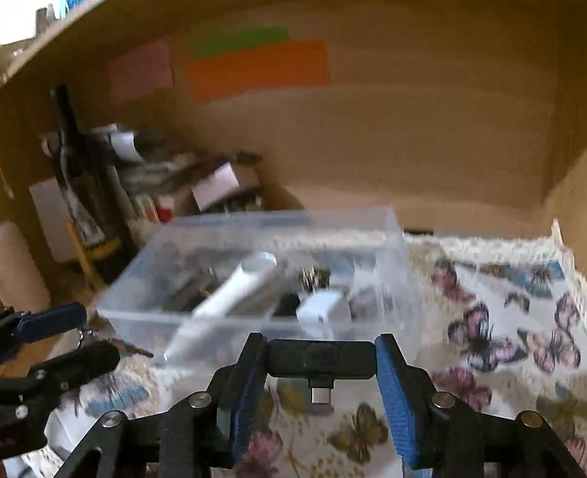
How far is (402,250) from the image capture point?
0.237m

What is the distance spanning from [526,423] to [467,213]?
1.303ft

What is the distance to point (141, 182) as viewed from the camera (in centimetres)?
36.7

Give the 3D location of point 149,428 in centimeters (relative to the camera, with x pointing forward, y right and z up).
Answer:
(6.6, -4.2, -5.1)

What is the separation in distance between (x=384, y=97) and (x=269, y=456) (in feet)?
1.313

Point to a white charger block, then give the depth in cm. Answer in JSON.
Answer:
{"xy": [321, 309], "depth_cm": 24.4}

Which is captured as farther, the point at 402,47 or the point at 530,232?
the point at 530,232

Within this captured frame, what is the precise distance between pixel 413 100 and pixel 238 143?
255mm

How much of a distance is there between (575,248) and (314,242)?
33.5cm

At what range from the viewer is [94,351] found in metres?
0.126

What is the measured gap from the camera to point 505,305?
252 millimetres

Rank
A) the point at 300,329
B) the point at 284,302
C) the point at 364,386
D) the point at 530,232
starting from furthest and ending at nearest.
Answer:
the point at 530,232
the point at 284,302
the point at 364,386
the point at 300,329

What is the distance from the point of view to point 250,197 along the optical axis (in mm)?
424

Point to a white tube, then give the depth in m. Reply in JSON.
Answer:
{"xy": [234, 294], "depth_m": 0.284}

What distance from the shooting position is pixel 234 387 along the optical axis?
8.4cm

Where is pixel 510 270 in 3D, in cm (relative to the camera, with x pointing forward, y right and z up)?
(29.5, 25.8, -3.2)

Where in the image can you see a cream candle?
[12, 262]

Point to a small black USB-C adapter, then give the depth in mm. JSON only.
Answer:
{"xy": [320, 359], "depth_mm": 110}

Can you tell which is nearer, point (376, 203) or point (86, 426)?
point (86, 426)

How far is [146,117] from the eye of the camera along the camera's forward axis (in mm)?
449

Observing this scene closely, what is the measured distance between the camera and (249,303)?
0.289 m
